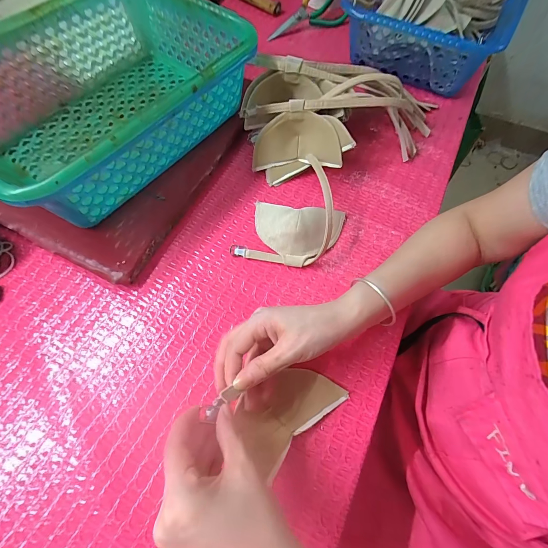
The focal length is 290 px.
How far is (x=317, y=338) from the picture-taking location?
239mm

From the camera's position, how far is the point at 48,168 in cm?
40.7

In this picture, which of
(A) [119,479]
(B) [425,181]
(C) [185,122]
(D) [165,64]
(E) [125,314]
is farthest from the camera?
(D) [165,64]

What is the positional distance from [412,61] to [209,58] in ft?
1.082

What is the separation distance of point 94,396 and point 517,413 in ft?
1.249

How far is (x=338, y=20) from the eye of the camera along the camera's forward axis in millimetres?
619

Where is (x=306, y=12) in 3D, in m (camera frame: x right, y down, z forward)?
(0.065, -0.515, 0.599)

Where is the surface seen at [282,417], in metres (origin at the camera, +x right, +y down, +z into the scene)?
(0.009, 0.139, 0.277)

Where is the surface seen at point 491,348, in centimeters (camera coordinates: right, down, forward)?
(19.1, 6.5, 24.7)

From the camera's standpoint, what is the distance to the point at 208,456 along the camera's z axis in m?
0.213

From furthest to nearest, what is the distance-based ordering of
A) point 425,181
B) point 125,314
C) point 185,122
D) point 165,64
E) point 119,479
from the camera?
point 165,64
point 425,181
point 185,122
point 125,314
point 119,479

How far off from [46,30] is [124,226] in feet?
0.943

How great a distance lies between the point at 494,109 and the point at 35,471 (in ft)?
6.126

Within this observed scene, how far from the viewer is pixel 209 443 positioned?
0.721ft

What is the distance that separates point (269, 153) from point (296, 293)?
0.214m

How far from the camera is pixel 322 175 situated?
36.2 cm

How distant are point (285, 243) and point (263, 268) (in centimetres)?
4.1

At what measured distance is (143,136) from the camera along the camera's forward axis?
1.114 feet

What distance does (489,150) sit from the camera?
4.920 feet

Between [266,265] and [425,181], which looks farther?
[425,181]

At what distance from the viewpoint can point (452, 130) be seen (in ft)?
1.543

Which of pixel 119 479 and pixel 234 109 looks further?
pixel 234 109
